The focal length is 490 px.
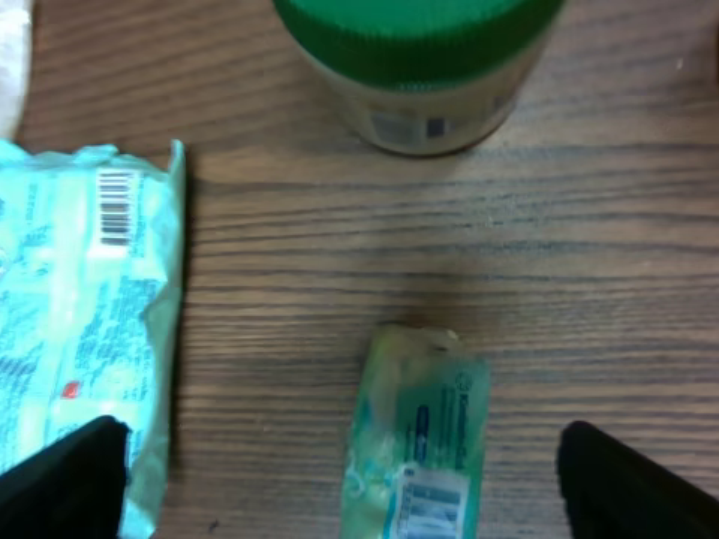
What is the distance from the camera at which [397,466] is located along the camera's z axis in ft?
0.36

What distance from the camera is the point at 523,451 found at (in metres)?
0.16

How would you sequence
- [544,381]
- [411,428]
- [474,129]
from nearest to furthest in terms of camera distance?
[411,428], [474,129], [544,381]

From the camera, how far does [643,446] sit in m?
0.15

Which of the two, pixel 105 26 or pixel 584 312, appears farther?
pixel 105 26

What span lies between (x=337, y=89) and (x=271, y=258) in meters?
0.07

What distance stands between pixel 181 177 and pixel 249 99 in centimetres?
3.7

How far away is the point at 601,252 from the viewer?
0.15 meters

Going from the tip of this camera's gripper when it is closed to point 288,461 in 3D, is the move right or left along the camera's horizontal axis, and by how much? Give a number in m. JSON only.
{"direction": "left", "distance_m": 0.023}

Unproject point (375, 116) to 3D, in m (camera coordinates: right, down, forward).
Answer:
(0.004, -0.038, 0.120)

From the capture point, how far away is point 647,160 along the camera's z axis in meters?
0.15

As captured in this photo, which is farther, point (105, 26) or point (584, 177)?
point (105, 26)

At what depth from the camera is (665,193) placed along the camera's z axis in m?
0.15

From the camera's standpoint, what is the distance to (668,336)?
15.0 cm

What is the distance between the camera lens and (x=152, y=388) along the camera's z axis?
151mm

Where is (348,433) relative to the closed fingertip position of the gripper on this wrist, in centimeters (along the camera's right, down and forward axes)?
(-0.3, 2.1, 6.9)

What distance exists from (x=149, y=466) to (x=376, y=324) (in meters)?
0.09

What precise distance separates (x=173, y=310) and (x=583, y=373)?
13.4cm

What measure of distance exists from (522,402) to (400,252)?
0.203 ft

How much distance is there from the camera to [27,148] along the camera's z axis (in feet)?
0.59

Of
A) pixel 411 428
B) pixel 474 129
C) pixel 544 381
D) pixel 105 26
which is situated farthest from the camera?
pixel 105 26

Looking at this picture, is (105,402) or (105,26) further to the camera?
(105,26)

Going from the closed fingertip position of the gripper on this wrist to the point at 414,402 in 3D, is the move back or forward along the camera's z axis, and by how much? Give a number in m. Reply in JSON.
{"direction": "forward", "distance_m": 0.018}

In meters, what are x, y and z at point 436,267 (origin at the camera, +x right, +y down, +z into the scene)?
(0.025, -0.001, 0.160)

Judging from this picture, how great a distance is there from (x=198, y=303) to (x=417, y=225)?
0.267 feet

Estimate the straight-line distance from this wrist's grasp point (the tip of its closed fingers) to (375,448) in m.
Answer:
0.02

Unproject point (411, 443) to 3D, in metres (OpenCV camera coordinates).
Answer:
(0.012, 0.040, 0.111)
